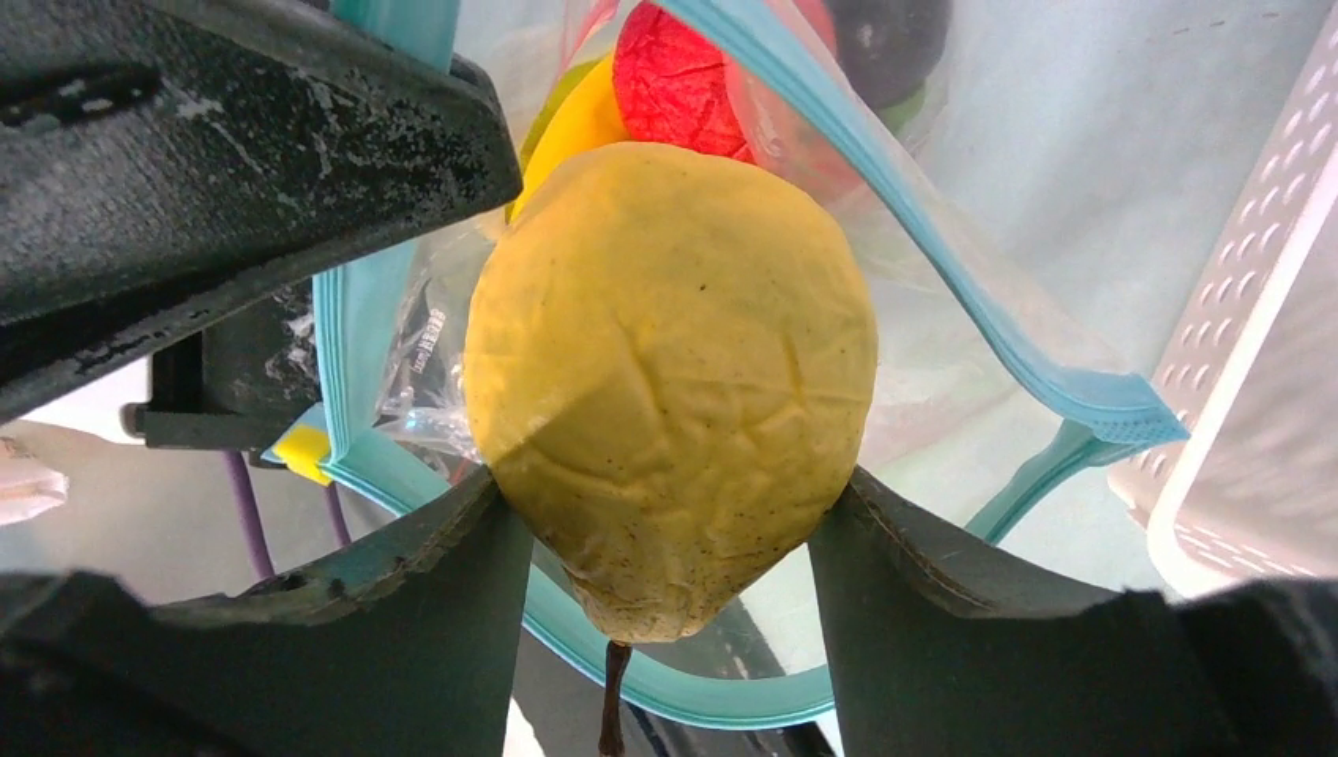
[request] Tell me if the yellow lemon-like fruit at (671, 379) would slide into a 6 inches opening without touching the sides.
(a) Yes
(b) No
[reply] (a)
